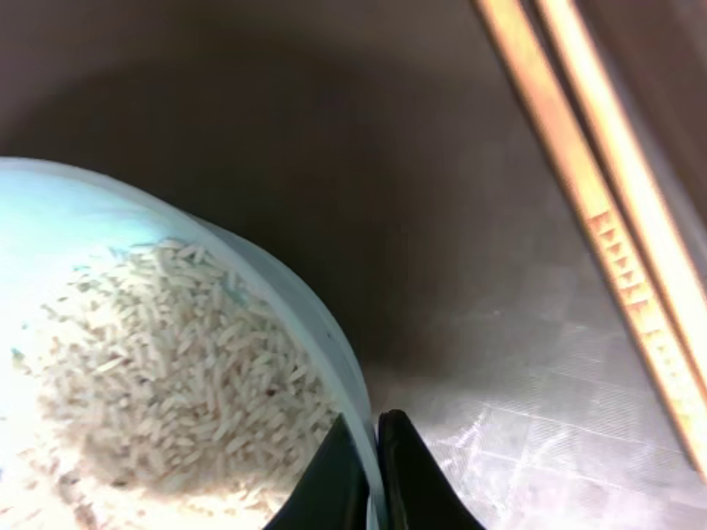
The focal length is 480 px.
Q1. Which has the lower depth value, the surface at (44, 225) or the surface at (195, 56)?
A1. the surface at (44, 225)

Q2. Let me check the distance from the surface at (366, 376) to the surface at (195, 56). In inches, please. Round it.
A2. approx. 4 inches

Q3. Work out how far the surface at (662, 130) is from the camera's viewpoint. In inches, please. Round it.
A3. approx. 4 inches

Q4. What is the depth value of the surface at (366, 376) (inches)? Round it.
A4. approx. 5 inches

